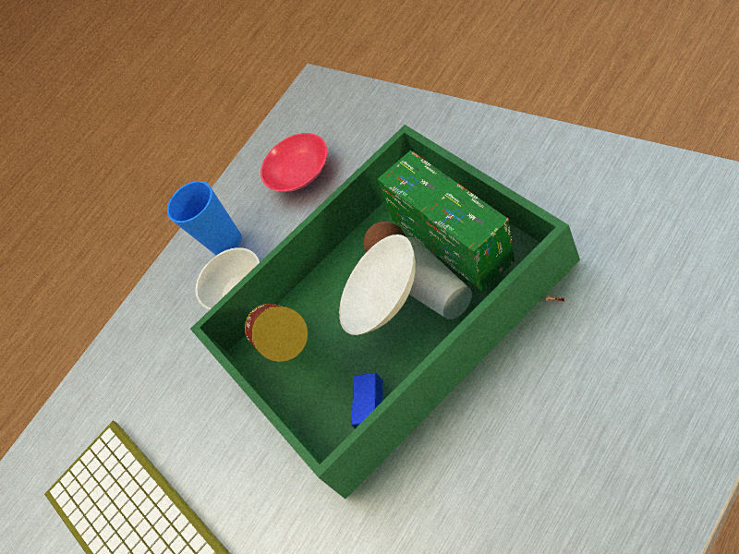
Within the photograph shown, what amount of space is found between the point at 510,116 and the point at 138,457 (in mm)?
689

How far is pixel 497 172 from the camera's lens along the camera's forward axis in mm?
1129

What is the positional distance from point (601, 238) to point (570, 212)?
0.192 feet

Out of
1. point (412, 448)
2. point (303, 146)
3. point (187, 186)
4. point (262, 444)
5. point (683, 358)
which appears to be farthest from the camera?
point (303, 146)

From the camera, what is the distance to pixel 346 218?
114.6 cm

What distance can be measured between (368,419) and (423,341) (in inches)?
6.04

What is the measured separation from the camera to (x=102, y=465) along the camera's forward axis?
1099 millimetres

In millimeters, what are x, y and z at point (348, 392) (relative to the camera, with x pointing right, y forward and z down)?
(-26, 1028, 144)

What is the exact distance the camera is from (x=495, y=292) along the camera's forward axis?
938 millimetres

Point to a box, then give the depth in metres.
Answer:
(448, 220), 0.955 metres

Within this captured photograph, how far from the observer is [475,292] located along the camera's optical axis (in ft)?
3.398

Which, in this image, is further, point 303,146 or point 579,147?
point 303,146

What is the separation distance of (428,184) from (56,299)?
1702 millimetres

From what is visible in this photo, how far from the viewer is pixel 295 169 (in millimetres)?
1278

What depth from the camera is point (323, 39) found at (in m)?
2.554

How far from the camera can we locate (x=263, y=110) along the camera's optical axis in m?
2.480

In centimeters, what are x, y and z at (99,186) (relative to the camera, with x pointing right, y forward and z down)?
(-84.4, 258.9, -28.4)

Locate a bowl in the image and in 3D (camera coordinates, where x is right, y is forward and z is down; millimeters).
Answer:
[294,162], at (-117, 1287, -177)

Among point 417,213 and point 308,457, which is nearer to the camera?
point 308,457
